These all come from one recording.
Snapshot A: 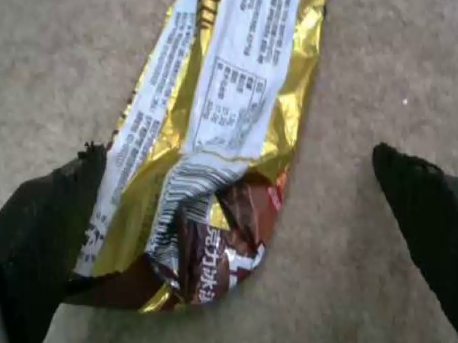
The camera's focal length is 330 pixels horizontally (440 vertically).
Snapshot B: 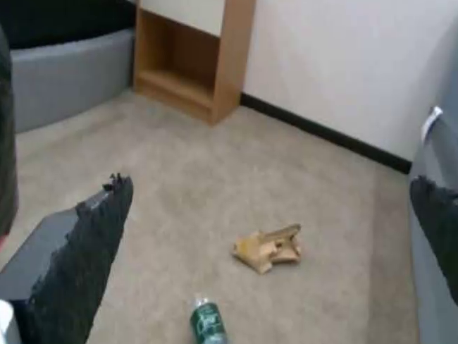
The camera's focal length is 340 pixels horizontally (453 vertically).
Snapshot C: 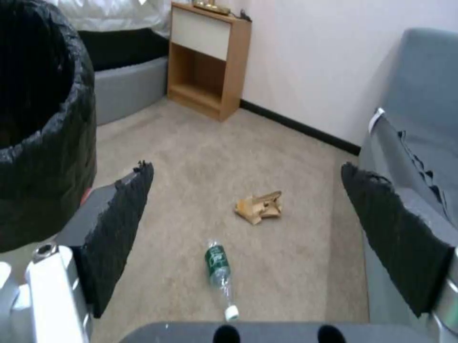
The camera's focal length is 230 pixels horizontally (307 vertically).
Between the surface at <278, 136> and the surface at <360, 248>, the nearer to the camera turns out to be the surface at <360, 248>.
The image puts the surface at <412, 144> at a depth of seventy-four centimetres.
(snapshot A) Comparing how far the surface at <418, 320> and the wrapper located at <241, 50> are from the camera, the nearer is the surface at <418, 320>.
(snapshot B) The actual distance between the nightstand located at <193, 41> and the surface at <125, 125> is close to fifty-eight centimetres.
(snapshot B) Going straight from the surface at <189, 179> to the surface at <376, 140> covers ninety centimetres.
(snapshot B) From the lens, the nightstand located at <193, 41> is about one hundred seventy centimetres away.
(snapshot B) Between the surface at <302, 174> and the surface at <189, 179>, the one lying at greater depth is the surface at <302, 174>.
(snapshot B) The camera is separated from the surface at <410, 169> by one hundred forty-three centimetres.
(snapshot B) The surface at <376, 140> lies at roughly one hundred fifty-two centimetres from the camera.
